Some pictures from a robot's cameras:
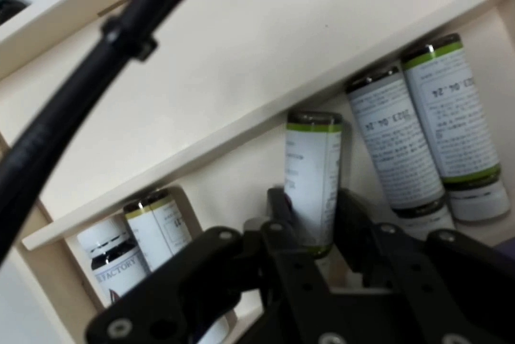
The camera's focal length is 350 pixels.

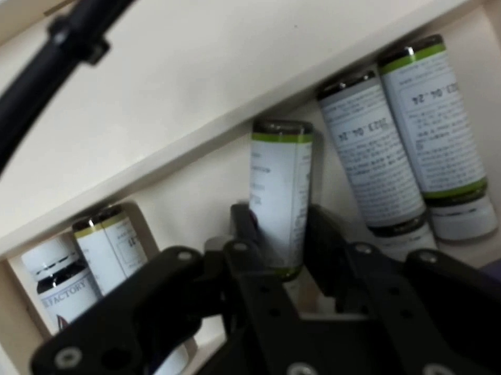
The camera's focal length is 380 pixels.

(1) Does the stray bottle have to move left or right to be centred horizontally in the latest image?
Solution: left
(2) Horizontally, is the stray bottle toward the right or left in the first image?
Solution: right
